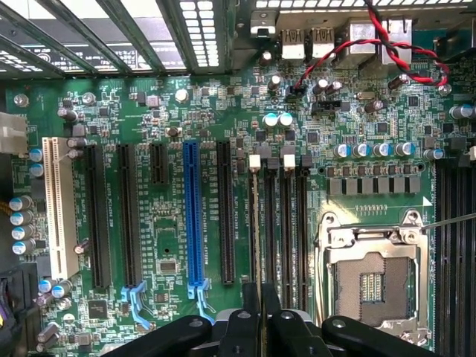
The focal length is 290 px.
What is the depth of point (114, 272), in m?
0.191
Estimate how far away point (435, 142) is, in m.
0.191
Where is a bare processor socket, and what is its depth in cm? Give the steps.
Position in the image: (371, 285)
Edges: (317, 277), (427, 276)
Apparent size = √((427 − 317)² + (277 − 276)²) = 110 px
True size ≈ 7.6 cm
Depth = focal length × true size ÷ apparent size = 290 × 7.6 ÷ 110 = 20.0 cm
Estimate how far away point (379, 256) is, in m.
0.192
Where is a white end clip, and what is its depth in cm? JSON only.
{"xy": [255, 161], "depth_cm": 17.1}
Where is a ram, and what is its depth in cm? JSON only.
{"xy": [255, 223], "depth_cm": 18.8}
